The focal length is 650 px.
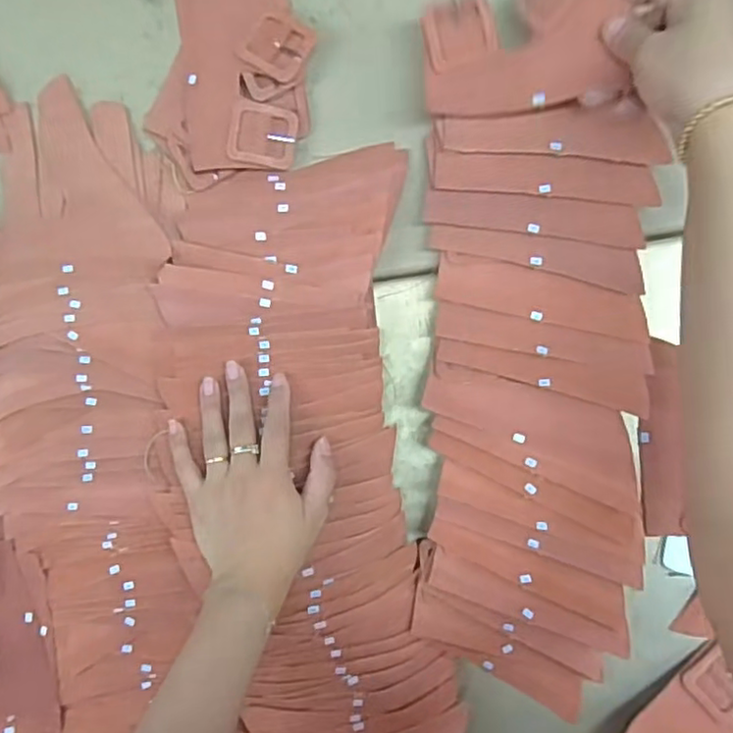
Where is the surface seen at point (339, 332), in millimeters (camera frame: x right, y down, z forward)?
(-22, -25, 489)

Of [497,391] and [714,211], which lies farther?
[497,391]

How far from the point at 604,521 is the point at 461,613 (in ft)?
0.420

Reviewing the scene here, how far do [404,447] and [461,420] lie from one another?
60mm

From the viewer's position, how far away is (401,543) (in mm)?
502

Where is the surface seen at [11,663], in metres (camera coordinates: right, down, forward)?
(-0.288, 0.241, 0.490)

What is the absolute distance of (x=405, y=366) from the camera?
0.531 m

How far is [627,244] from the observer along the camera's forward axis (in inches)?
19.51

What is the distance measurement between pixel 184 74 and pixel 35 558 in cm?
40.7

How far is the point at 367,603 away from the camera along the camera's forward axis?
491mm

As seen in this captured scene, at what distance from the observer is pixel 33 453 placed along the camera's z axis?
0.486 metres

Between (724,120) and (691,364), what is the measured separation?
127 mm

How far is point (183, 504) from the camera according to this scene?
47.5 cm

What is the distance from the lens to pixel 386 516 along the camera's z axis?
49.2 cm

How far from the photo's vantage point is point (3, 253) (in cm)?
51.8

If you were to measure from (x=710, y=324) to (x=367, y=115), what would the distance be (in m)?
0.303

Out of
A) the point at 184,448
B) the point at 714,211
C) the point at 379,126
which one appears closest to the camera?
the point at 714,211

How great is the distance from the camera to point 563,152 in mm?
489

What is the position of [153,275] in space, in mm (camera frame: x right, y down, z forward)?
(-167, -70, 501)

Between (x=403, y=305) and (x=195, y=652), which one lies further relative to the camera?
(x=403, y=305)

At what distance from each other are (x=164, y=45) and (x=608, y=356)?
0.427 m

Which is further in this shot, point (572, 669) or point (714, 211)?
point (572, 669)

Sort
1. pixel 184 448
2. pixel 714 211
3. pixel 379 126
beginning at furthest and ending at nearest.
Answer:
pixel 379 126 > pixel 184 448 > pixel 714 211
